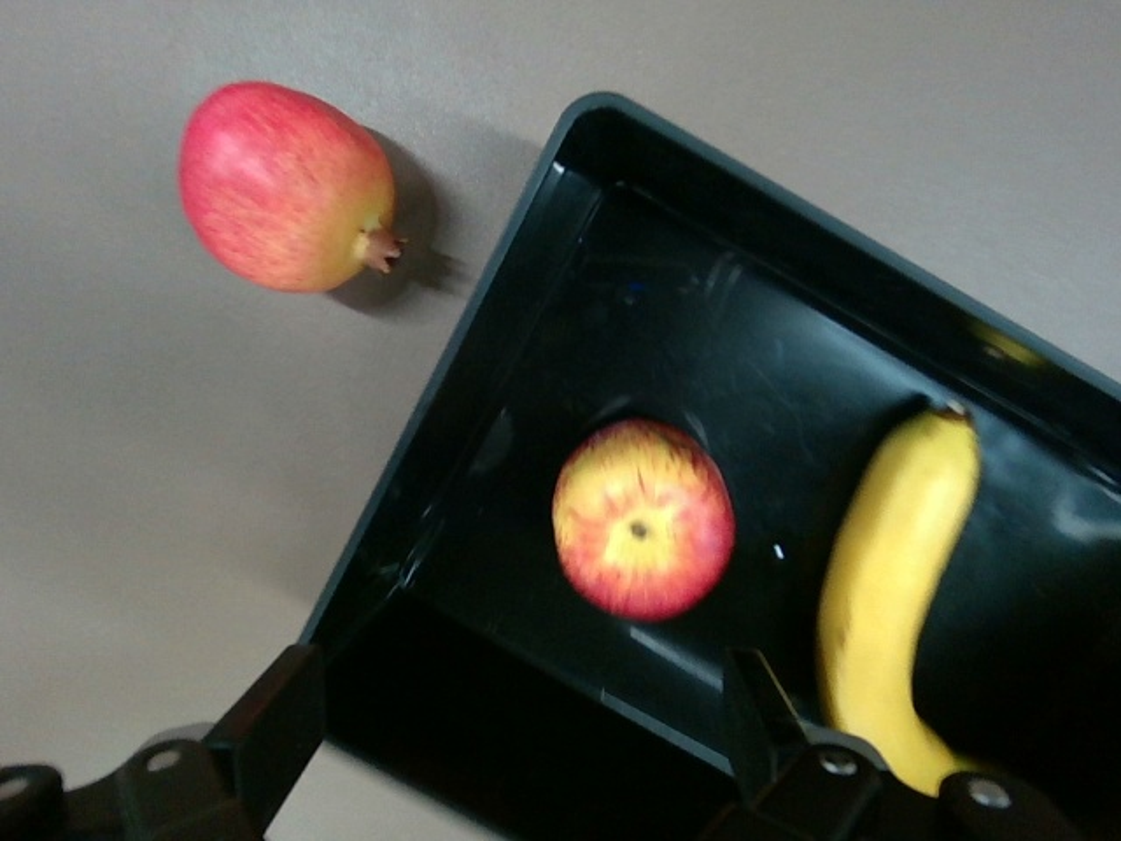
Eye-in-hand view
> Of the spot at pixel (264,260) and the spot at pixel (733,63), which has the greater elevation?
The spot at pixel (264,260).
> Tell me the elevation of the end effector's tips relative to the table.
About 160 mm.
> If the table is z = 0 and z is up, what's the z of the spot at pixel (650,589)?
About 70 mm.
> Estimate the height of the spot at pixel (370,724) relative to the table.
About 79 mm.
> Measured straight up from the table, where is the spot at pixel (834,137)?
About 0 mm.
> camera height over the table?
About 303 mm.
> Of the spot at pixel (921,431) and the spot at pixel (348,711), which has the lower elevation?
The spot at pixel (921,431).
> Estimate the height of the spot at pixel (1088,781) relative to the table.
About 30 mm.
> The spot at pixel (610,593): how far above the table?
About 68 mm.
